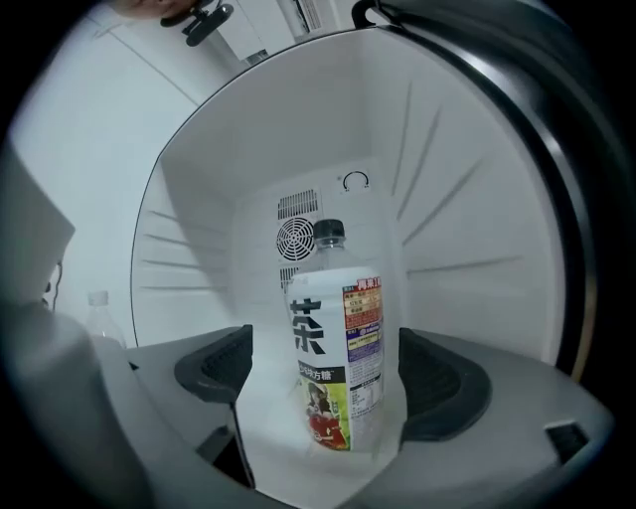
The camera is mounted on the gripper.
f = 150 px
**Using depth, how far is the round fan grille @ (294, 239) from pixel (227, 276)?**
18.3 centimetres

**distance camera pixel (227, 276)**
30.3 centimetres

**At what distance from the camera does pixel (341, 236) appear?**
13.1 centimetres

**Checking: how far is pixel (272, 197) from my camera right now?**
30.6 centimetres

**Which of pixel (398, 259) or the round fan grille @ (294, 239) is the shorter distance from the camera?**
pixel (398, 259)

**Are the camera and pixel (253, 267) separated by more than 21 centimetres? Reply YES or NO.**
YES

